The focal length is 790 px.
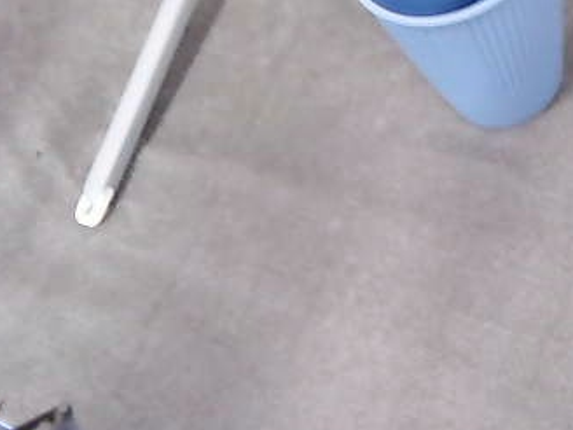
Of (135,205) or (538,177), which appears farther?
(135,205)

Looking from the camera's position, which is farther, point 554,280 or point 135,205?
point 135,205

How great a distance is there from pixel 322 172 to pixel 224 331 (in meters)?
0.098

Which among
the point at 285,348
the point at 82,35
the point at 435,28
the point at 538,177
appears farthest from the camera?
the point at 82,35

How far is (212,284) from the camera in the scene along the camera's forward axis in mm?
422

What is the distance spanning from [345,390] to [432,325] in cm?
5.2

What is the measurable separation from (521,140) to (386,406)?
14.2cm

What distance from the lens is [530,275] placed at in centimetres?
34.7

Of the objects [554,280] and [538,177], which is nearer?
[554,280]

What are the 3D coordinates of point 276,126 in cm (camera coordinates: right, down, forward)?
(-0.5, -4.9, 44.2)

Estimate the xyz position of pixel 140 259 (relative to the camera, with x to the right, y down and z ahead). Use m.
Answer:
(-0.081, 0.025, 0.449)

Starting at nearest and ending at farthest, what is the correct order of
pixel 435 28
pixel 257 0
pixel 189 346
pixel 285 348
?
1. pixel 435 28
2. pixel 285 348
3. pixel 189 346
4. pixel 257 0

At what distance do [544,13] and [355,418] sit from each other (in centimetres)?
19.3

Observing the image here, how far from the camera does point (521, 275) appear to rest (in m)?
0.349

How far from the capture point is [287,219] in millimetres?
416

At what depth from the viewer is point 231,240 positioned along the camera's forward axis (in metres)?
0.427

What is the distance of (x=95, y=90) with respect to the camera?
0.516 m

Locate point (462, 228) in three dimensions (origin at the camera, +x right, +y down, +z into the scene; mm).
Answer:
(84, 6, 370)

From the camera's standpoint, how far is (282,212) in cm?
42.0

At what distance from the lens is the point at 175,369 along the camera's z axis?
41.1 cm

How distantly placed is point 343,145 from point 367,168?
0.021m

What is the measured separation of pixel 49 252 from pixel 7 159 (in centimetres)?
8.2

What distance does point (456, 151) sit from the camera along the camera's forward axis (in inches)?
15.26
